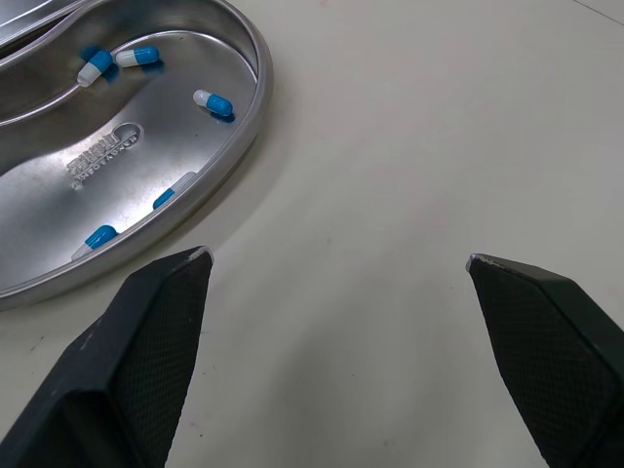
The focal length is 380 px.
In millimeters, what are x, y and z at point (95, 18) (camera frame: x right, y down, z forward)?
(-103, -103, 178)

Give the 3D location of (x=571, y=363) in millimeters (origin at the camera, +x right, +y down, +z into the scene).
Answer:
(44, 21, 63)

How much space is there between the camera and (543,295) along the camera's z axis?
0.070 metres

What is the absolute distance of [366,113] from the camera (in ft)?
0.613

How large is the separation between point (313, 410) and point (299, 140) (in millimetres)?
117

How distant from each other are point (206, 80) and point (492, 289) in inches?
6.37

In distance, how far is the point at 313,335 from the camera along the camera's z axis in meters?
0.138

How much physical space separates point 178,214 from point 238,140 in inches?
1.40

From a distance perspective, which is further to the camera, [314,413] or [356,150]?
[356,150]

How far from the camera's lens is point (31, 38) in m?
0.170

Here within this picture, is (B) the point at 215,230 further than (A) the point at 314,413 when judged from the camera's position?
Yes

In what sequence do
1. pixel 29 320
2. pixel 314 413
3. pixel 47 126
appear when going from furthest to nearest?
pixel 47 126
pixel 29 320
pixel 314 413

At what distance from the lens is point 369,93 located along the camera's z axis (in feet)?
0.635

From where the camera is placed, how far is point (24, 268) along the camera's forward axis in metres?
0.150

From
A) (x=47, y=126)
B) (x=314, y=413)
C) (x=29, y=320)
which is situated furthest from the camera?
(x=47, y=126)

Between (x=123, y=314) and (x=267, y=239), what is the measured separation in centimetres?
9.8

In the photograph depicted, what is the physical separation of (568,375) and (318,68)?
18.1cm

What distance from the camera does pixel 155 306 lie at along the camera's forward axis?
6.5 centimetres

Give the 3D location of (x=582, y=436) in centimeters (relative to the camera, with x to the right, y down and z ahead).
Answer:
(4.4, 3.3, 6.2)

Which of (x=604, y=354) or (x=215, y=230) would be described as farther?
(x=215, y=230)

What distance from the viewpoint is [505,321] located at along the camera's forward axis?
8.5cm

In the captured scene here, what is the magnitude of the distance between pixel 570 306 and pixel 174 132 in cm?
16.6

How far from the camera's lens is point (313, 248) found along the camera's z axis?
158mm
